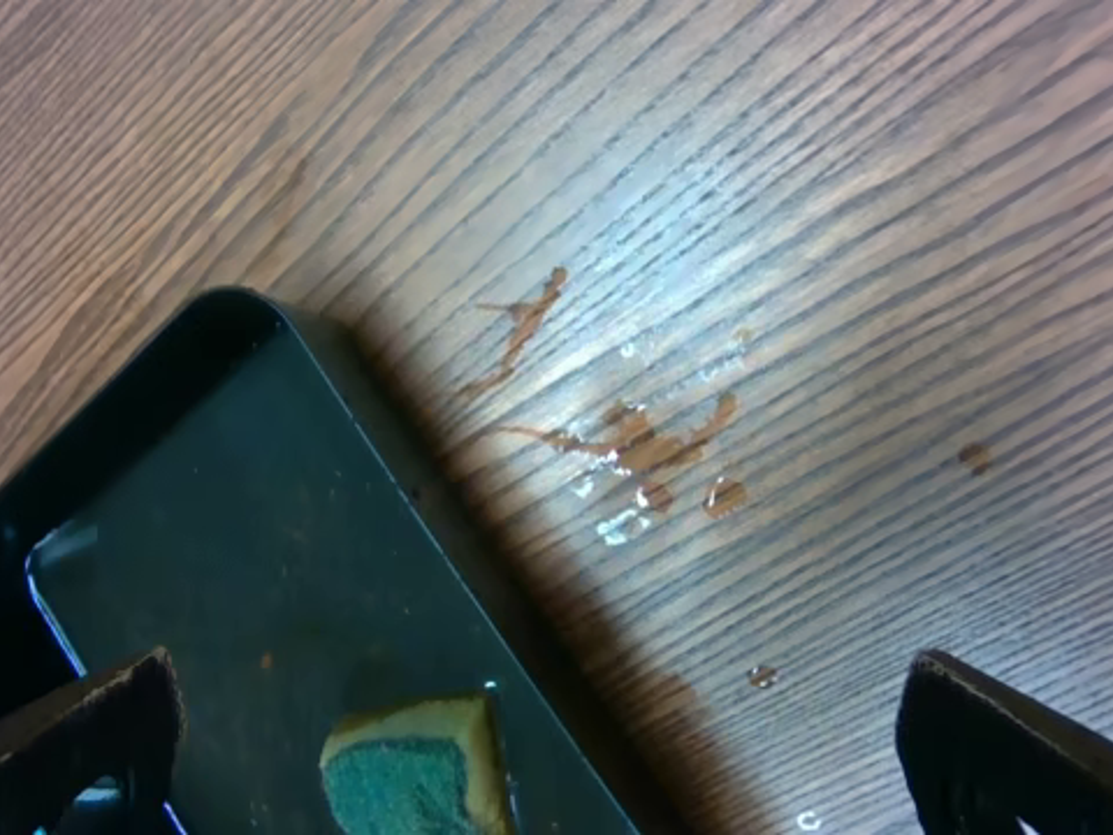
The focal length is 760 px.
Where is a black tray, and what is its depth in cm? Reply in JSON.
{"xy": [230, 529], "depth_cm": 26.2}
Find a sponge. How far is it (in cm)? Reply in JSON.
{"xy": [411, 761], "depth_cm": 22.4}
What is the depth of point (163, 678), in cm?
9.3
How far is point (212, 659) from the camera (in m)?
0.270
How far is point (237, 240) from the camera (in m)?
0.254
